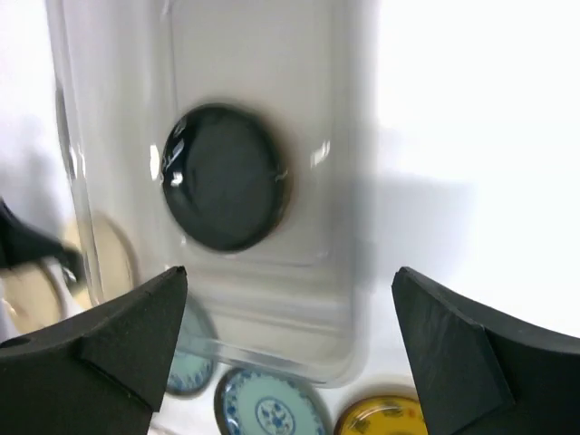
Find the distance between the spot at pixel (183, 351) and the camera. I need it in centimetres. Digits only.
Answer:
45.4
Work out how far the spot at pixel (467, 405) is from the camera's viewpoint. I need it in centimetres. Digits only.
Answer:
8.7
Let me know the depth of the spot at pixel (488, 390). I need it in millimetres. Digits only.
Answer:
78
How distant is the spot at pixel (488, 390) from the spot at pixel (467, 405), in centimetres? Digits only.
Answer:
1.2
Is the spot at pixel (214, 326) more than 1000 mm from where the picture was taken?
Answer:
no
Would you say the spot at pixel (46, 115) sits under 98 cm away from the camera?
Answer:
yes
